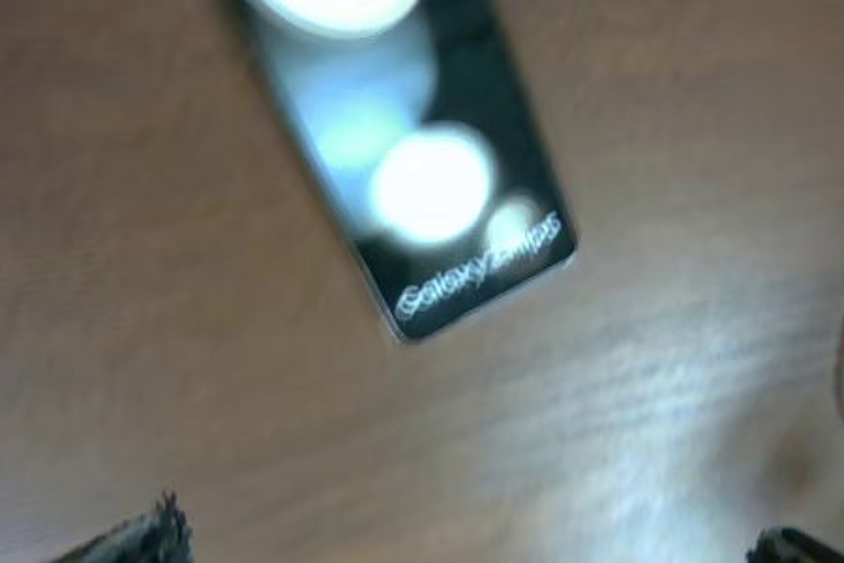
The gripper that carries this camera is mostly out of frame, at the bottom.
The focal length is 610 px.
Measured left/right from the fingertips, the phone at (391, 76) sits 2.7 cm to the left.
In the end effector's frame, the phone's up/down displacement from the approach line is 6.3 cm up.
